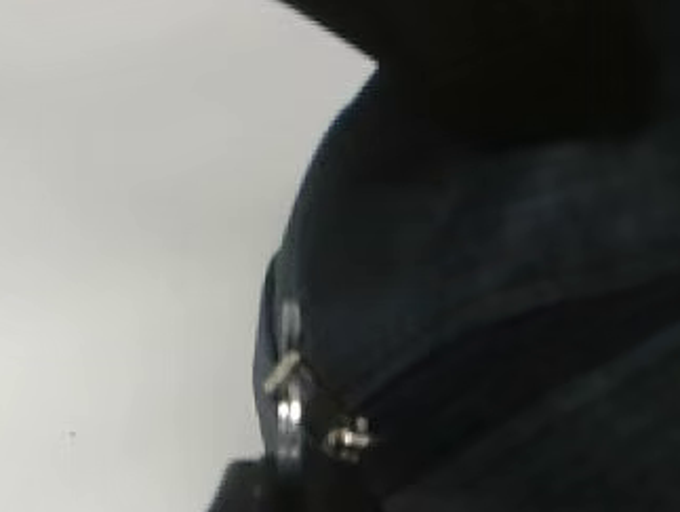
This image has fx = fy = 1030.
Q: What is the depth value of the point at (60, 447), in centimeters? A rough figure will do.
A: It's about 25cm away.
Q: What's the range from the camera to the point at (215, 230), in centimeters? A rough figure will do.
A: Roughly 30cm.
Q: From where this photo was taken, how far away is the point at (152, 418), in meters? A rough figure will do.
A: Its depth is about 0.26m.
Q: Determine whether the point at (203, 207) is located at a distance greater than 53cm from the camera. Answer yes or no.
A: No
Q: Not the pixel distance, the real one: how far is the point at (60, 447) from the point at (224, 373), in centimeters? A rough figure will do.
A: They're about 5cm apart.
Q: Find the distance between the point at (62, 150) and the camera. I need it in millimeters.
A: Roughly 310mm.
